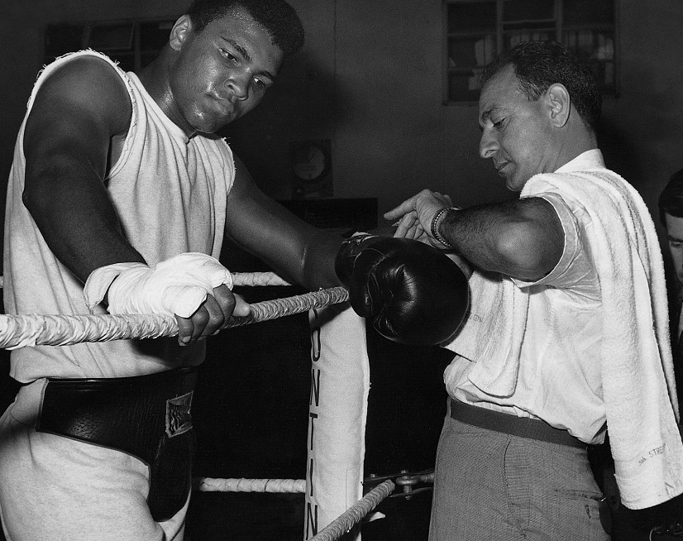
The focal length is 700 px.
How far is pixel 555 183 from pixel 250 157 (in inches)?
149

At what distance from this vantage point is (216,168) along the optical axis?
1.17m

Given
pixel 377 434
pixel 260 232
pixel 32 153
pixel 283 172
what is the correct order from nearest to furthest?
pixel 32 153, pixel 260 232, pixel 377 434, pixel 283 172

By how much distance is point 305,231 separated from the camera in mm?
1260

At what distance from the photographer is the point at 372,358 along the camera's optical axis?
9.14 ft

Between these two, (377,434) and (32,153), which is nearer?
(32,153)

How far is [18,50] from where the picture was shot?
5.10 m

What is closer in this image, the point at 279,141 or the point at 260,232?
the point at 260,232

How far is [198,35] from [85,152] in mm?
388

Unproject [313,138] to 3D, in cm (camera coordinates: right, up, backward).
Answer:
(-17, 83, -441)

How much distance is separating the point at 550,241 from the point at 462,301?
8.0 inches

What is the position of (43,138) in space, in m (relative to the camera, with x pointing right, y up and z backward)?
(-0.32, 0.14, -0.77)

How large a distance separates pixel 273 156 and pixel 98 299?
12.6 feet

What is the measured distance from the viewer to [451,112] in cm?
459

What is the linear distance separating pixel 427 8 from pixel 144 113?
156 inches

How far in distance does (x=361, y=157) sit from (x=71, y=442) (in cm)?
386

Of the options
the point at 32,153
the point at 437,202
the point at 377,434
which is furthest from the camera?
the point at 377,434

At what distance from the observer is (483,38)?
180 inches

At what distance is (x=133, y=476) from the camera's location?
865 mm

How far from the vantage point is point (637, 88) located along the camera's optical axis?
4.70 metres

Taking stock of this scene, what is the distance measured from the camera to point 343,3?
16.0 ft

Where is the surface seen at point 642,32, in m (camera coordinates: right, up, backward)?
(1.99, 1.57, -4.65)

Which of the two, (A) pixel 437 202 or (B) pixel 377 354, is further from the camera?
(B) pixel 377 354
